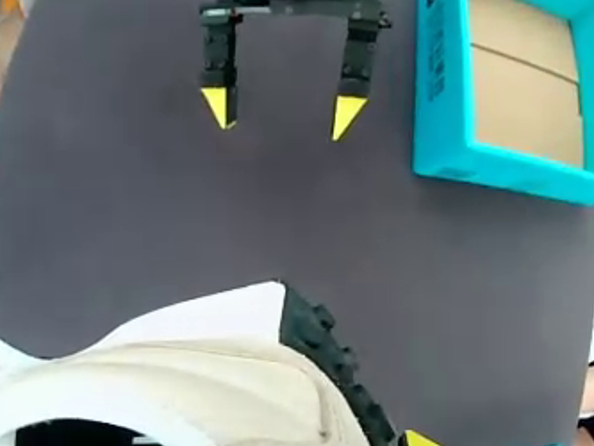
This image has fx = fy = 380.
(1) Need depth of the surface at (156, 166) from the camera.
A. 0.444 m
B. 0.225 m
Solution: A.
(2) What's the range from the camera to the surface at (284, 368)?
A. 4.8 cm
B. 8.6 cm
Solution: B.
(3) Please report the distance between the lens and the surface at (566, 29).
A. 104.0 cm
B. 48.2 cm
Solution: B.
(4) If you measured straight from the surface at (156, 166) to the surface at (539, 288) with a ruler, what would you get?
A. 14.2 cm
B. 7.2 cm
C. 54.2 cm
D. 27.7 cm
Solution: C.
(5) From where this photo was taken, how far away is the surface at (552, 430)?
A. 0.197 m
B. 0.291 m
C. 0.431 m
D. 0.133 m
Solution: C.
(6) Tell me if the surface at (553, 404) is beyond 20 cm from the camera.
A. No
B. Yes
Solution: B.
